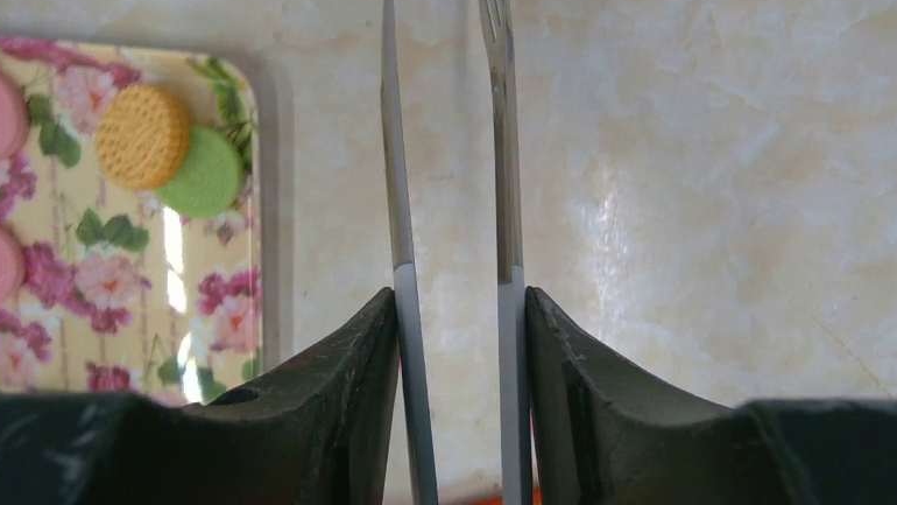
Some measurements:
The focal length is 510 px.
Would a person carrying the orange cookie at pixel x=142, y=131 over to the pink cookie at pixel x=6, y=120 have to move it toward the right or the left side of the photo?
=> left
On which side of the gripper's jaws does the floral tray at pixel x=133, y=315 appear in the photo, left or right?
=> left
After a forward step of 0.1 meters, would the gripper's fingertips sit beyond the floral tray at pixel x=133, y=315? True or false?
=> True.
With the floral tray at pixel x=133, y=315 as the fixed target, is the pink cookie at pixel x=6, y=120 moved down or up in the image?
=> down
